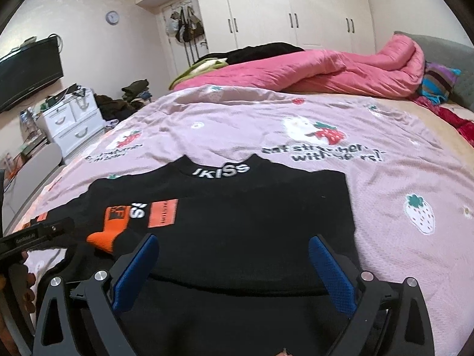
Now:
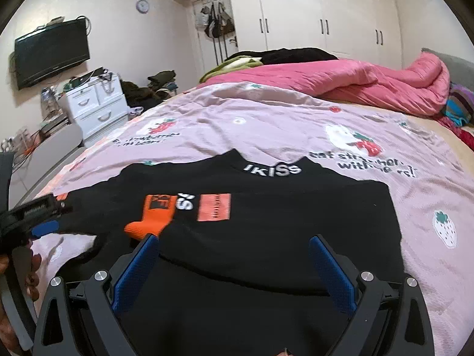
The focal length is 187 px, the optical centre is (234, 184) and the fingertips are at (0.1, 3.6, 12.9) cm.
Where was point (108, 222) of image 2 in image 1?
[76, 234]
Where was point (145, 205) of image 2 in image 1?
[106, 216]
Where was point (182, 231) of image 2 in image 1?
[132, 238]
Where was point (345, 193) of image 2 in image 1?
[294, 187]
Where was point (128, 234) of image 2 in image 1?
[91, 244]
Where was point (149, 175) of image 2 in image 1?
[110, 189]
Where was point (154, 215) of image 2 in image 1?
[112, 225]
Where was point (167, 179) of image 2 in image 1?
[125, 191]
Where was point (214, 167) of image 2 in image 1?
[165, 175]
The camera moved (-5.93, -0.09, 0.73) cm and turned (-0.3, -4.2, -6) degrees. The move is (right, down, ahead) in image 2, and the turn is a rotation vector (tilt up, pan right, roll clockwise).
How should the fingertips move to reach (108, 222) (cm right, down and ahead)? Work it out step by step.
Same point in image 1: (76, 234)
Lens distortion: too large to triangulate
Estimated depth ≈ 22.2 cm
Right of the camera ≈ -18.2 cm
Down from the camera ≈ 5.4 cm
From the fingertips = (right, down, depth) − fingertips = (-18.2, 5.4, 22.2) − (0.1, 3.6, 12.9) = (-18.3, 1.8, 9.3) cm
Is that point where the fingertips would close? no
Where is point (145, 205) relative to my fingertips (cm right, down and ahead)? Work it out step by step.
Same point in image 1: (106, 216)
Lens distortion: too large to triangulate
Estimated depth ≈ 24.6 cm
Right of the camera ≈ -12.7 cm
Down from the camera ≈ 2.9 cm
From the fingertips = (right, down, depth) − fingertips = (-12.7, 2.9, 24.6) − (0.1, 3.6, 12.9) = (-12.8, -0.7, 11.7) cm
Is that point where the fingertips would close? no
